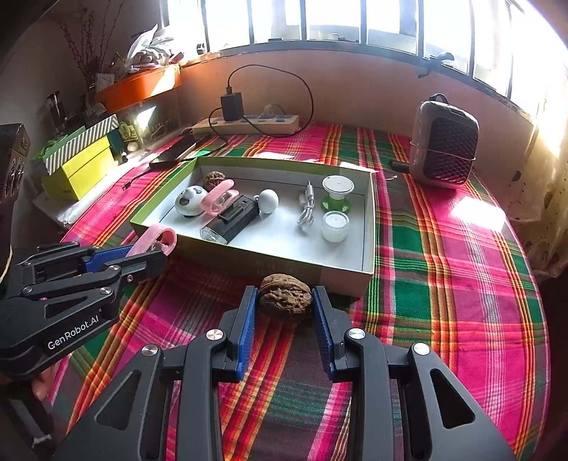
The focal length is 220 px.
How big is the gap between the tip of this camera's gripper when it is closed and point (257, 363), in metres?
0.057

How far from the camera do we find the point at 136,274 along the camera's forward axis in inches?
4.63

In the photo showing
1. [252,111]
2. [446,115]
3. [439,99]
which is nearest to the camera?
[446,115]

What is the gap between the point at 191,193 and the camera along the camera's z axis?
9.48 inches

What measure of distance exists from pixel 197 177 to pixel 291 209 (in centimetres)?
15.7

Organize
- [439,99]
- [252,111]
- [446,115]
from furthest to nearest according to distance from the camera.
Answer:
[252,111] > [439,99] > [446,115]

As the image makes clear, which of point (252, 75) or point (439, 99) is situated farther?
point (252, 75)

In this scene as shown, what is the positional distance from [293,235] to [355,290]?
0.087 meters

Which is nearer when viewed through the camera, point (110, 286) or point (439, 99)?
point (110, 286)

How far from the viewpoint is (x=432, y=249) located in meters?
0.198

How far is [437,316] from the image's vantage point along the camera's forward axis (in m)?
0.146

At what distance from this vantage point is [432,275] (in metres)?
0.174

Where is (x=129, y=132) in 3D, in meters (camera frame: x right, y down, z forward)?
(-0.443, -0.305, 0.461)

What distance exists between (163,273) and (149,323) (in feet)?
0.177

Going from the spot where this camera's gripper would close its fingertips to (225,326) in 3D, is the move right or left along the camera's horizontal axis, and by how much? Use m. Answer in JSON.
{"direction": "left", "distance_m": 0.025}

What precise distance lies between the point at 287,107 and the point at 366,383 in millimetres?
586

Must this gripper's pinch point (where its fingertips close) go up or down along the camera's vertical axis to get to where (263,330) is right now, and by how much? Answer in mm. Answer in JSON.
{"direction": "down", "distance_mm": 34}

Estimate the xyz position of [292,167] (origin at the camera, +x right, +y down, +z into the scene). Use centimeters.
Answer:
(1.3, -8.8, 26.2)

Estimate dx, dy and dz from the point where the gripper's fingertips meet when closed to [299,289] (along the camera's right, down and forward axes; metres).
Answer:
(0.008, -0.010, -0.018)

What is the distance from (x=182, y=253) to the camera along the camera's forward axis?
0.200m

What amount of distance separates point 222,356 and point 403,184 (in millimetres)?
321

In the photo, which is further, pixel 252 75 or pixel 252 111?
pixel 252 111

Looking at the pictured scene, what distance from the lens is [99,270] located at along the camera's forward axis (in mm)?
104

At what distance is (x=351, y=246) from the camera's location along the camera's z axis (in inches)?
8.05

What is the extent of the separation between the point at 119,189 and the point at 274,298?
0.400 metres

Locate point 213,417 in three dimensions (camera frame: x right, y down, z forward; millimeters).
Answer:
(-19, 50, 43)

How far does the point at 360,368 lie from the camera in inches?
2.36
